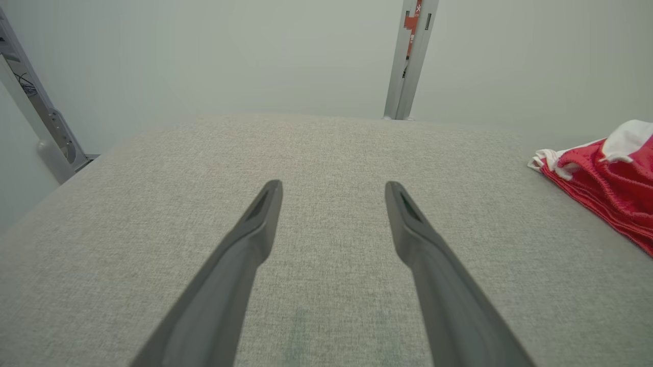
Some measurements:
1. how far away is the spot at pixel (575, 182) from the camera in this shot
The depth is 237 mm.
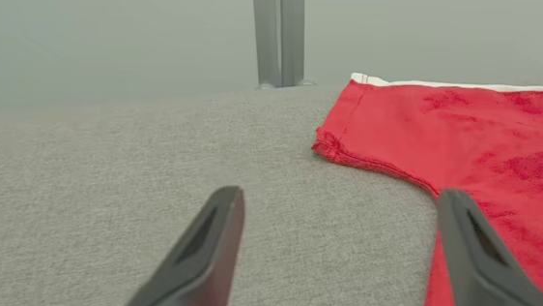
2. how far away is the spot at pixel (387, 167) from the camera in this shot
The depth is 299 mm.
